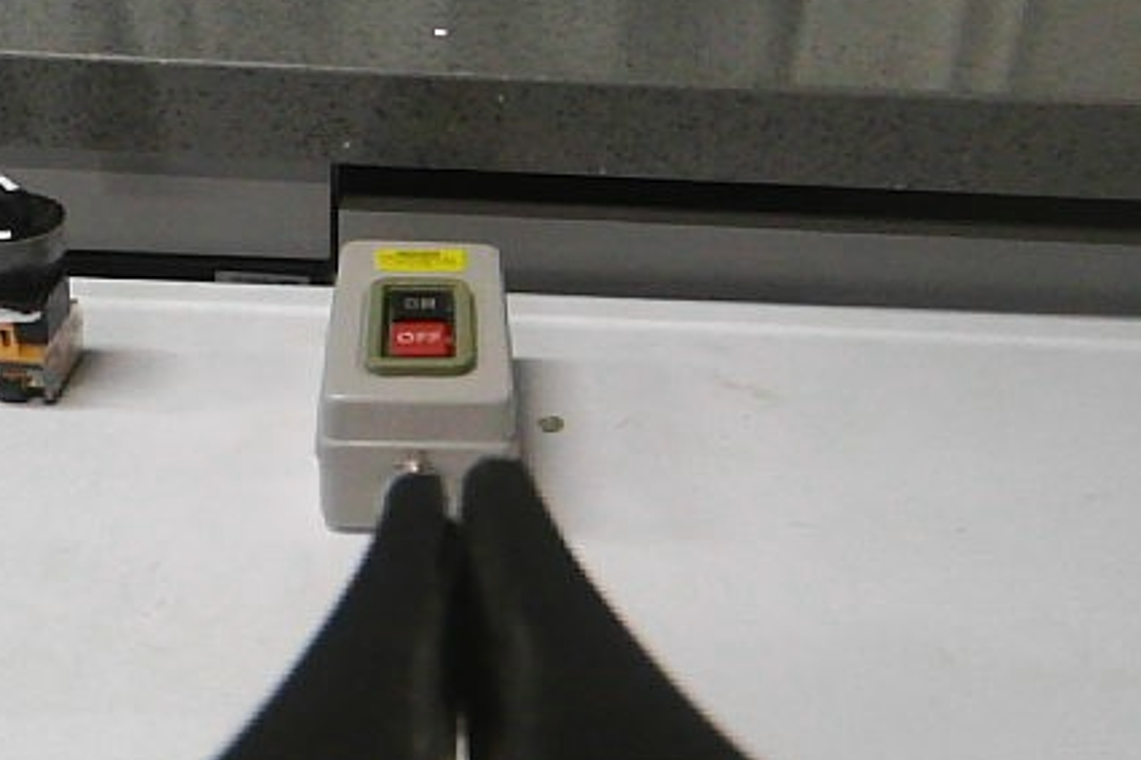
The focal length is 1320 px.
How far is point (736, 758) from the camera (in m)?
0.07
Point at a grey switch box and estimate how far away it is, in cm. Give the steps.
Location: (417, 393)
Opposite edges: (323, 385), (514, 385)
Size in pixels = 514 − 323 = 191 px
Actual size ≈ 5.6 cm
Distance = focal length × actual size / size in pixels = 1320 × 5.6 / 191 = 38.7 cm
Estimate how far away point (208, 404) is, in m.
0.46
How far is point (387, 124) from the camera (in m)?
0.51
